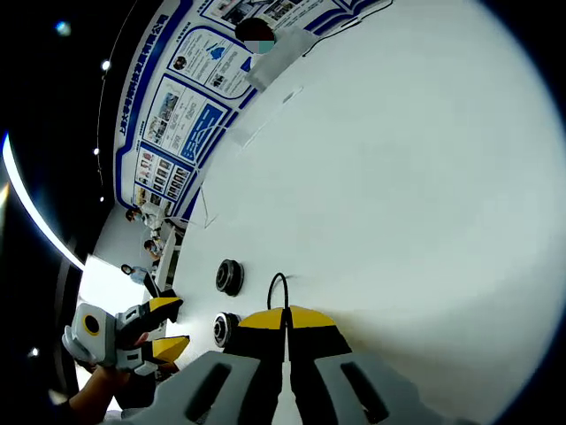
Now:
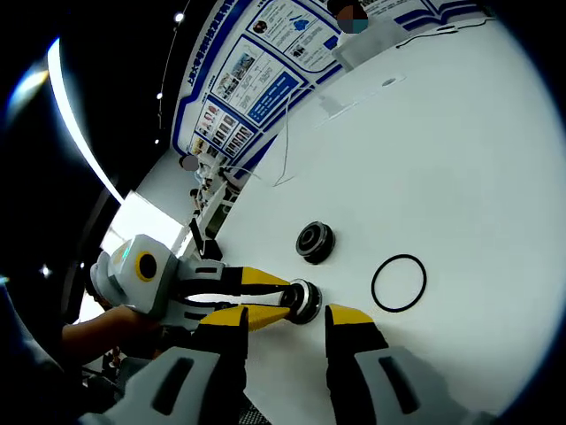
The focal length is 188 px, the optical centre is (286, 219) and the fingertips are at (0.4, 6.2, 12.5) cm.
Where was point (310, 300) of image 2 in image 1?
[230, 329]
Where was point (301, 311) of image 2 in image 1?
[225, 340]
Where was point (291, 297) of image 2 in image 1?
[217, 330]
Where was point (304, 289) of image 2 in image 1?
[224, 321]
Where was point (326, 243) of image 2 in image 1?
[235, 277]
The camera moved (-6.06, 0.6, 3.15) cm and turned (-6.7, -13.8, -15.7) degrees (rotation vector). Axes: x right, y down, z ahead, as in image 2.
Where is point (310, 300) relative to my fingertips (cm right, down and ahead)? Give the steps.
In image 1: (230, 329)
Lens distortion: too large to triangulate
Depth by eye: about 15.0 cm
Right of the camera: about 2.0 cm
Down from the camera: about 7.0 cm
Offset = (right, down, depth) - fingertips = (2.0, 7.0, 15.0) - (0.4, 6.2, 12.5) = (1.6, 0.8, 2.5) cm
Between the fingers? no
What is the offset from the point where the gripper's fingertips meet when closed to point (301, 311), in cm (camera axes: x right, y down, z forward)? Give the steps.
In image 1: (225, 340)
Lens distortion: too large to triangulate
Depth by eye: about 14.6 cm
Right of the camera: about 1.2 cm
Down from the camera: about 7.8 cm
Offset = (right, down, depth) - fingertips = (1.2, 7.8, 14.6) - (0.4, 6.2, 12.5) = (0.8, 1.6, 2.1) cm
Between the fingers? no
